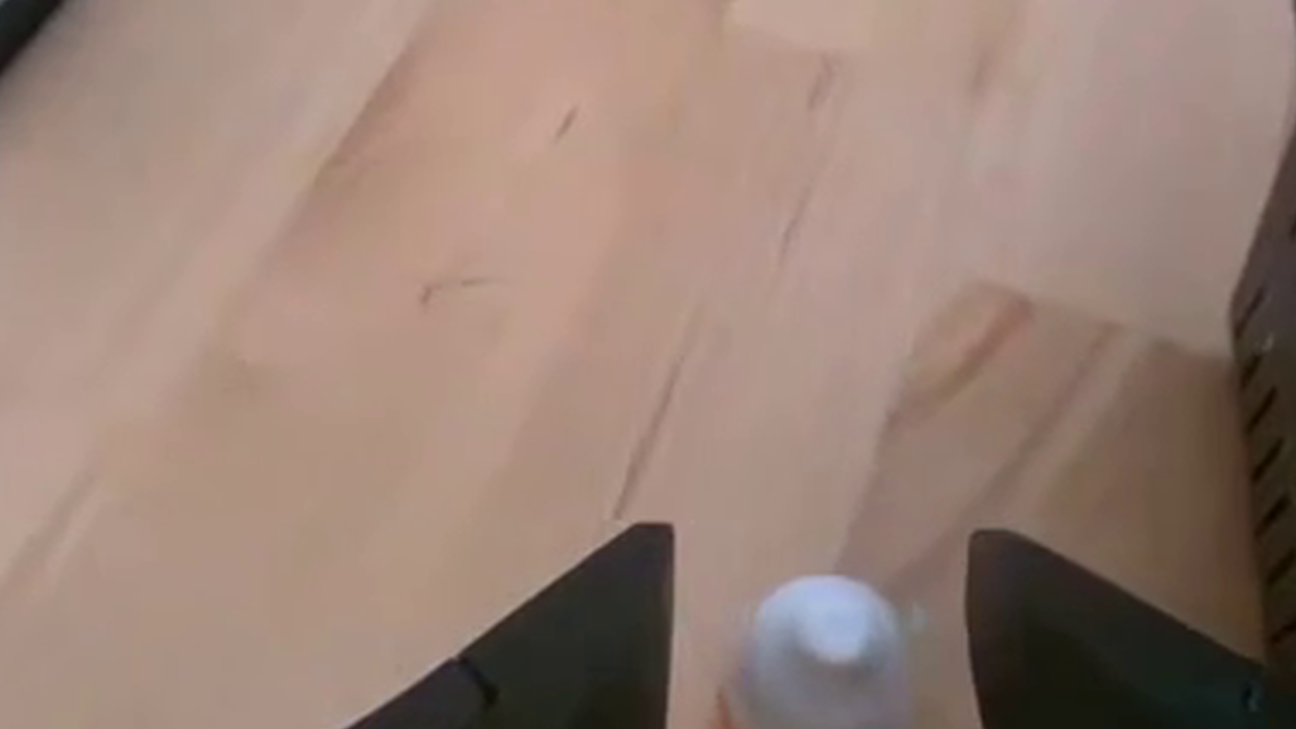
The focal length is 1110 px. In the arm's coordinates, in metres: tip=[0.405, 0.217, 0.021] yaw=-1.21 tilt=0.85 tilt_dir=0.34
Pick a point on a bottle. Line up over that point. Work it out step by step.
Bottle: at (812, 699)
Spot straight below the gripper: (820, 649)
Gap right in the image ~ -0.005 m
Gap up in the image ~ -0.015 m
Image right, in the arm's axes = (cos(yaw), sin(yaw)) = (cos(-1.21), sin(-1.21)) = (0.353, -0.936)
Image up, in the arm's axes = (-sin(yaw), cos(yaw)) = (0.936, 0.353)
Move = gap right * image right + gap up * image up = -0.005 * (0.353, -0.936) + (-0.015) * (0.936, 0.353) = (-0.016, -0.001) m
Target = tip + move = (0.405, 0.217) + (-0.016, -0.001) = (0.389, 0.216) m
Length of the move = sqrt((-0.016)**2 + (-0.001)**2) = 0.016 m
Lined up before the move (within 0.02 m)? 0.016 < 0.02, so yes
